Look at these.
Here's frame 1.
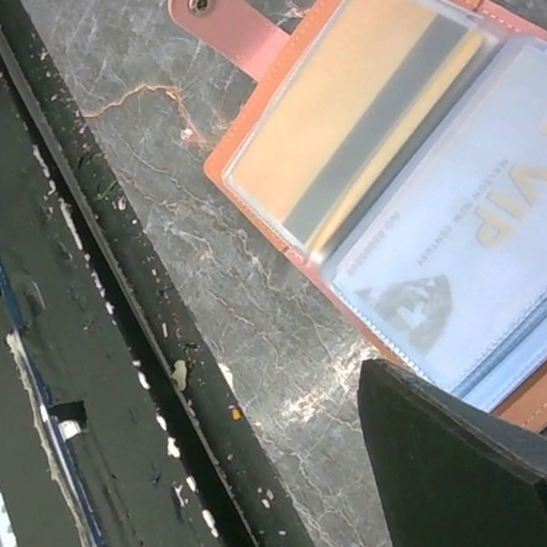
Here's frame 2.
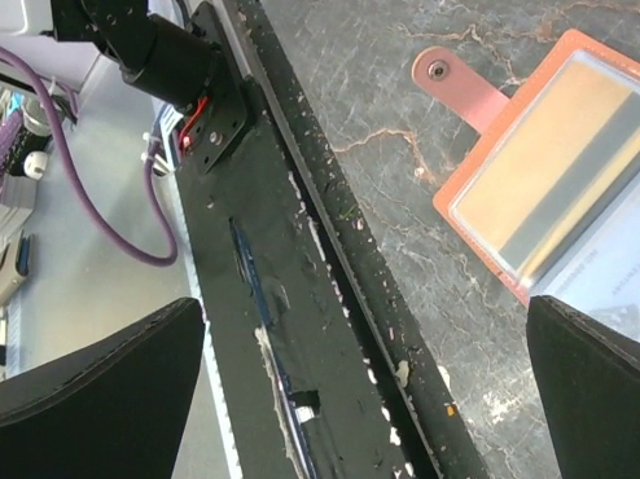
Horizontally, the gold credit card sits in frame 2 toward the right.
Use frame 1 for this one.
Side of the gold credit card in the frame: right.
